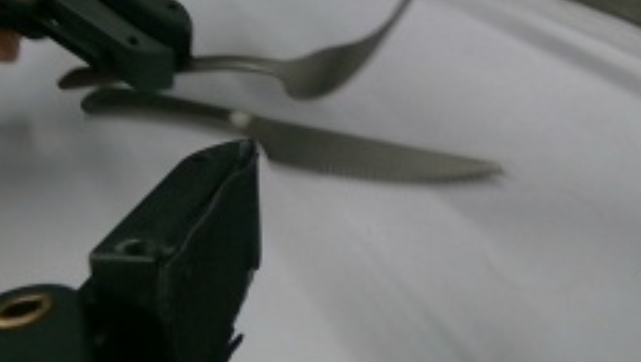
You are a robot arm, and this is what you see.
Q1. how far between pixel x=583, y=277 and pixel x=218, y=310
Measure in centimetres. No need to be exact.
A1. 13 cm.

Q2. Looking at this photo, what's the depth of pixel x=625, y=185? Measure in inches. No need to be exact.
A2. 7 in.

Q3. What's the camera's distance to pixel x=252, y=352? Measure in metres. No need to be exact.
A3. 0.21 m.

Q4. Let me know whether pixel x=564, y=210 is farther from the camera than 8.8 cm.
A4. Yes.

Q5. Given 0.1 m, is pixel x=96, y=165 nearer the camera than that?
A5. No.

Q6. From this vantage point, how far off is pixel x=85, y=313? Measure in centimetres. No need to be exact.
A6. 7 cm.

